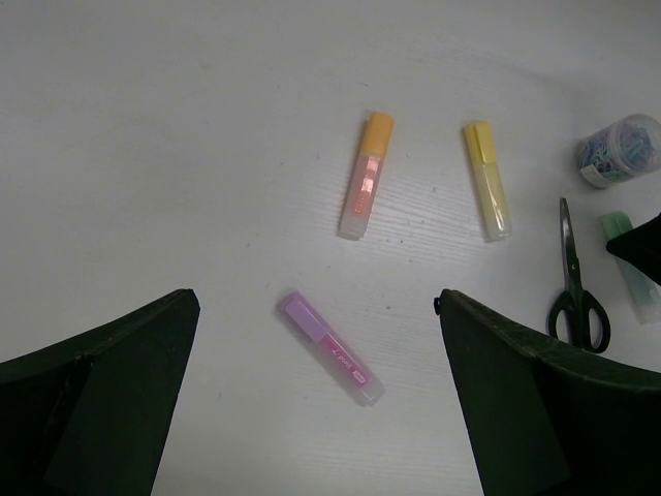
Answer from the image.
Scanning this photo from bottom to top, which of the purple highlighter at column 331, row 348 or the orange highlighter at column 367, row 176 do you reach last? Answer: The orange highlighter
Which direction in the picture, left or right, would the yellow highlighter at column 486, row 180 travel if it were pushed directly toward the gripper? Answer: Left
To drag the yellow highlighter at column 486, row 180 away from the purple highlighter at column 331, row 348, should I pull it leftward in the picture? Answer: No
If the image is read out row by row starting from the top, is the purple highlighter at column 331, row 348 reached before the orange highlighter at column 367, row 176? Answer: No
